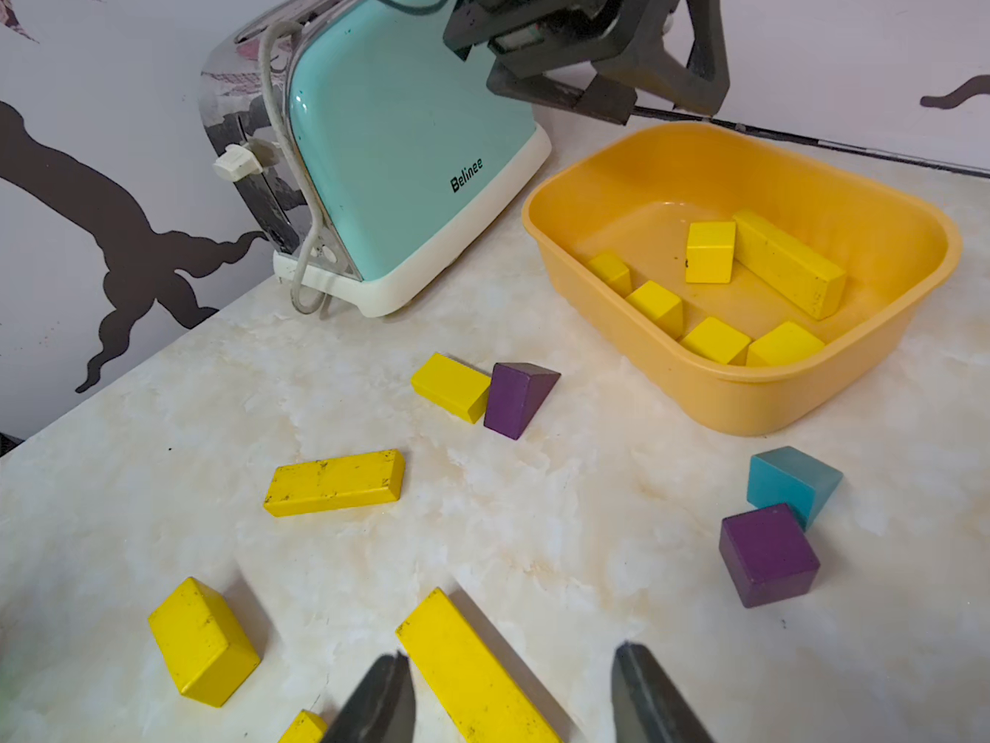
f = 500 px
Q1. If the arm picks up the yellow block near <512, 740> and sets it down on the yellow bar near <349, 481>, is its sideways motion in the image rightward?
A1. no

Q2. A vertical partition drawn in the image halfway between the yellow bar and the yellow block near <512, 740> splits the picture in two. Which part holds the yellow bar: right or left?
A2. left

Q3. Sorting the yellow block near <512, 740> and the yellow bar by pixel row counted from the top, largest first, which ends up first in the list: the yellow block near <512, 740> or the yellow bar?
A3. the yellow block

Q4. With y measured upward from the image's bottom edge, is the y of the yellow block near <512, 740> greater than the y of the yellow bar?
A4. no

